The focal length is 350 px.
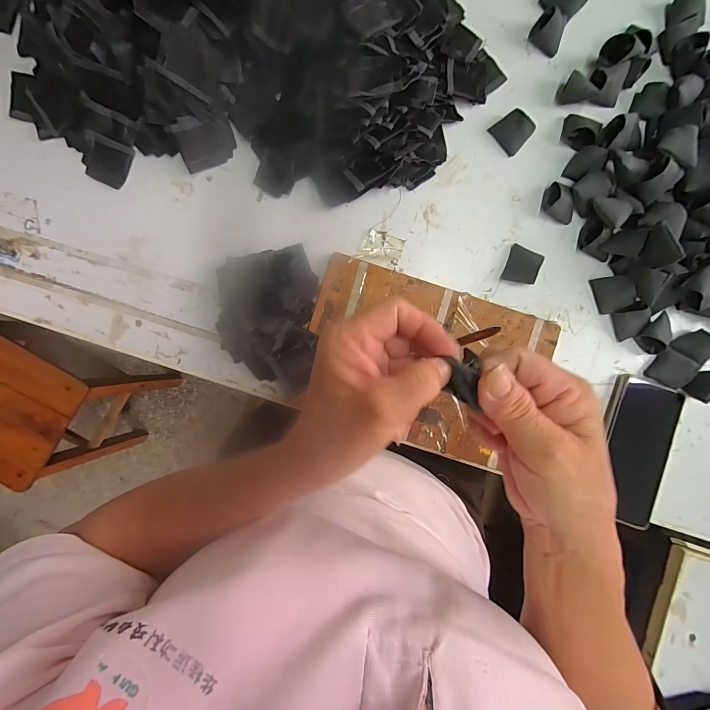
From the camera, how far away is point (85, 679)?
0.411 ft

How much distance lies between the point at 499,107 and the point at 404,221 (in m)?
0.176

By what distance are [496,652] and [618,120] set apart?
0.504 metres

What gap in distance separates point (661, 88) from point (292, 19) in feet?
1.384

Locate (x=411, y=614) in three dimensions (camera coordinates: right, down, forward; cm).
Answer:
(3.1, 14.5, 19.7)

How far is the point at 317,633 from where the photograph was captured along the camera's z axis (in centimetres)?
17.1

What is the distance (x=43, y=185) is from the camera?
0.406 m

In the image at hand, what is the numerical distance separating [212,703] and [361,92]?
442 mm

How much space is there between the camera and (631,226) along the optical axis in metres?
0.391

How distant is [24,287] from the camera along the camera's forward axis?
403 millimetres

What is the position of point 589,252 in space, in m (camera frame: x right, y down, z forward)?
(0.271, -0.119, 0.406)

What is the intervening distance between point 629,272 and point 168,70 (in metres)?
0.531

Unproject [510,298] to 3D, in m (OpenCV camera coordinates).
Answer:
(0.184, -0.066, 0.416)

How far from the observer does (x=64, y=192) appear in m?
0.405

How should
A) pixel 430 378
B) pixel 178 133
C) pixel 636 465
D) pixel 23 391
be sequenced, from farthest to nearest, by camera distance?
pixel 23 391
pixel 636 465
pixel 178 133
pixel 430 378

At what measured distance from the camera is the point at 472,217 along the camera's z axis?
41.5cm

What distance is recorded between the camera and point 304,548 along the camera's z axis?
0.673 ft

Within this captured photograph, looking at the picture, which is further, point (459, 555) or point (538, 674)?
point (459, 555)

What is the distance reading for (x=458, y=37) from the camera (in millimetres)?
403

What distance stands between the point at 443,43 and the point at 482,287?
0.915ft

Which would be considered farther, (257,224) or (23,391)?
(23,391)

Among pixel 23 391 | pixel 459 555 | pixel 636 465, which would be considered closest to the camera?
pixel 459 555
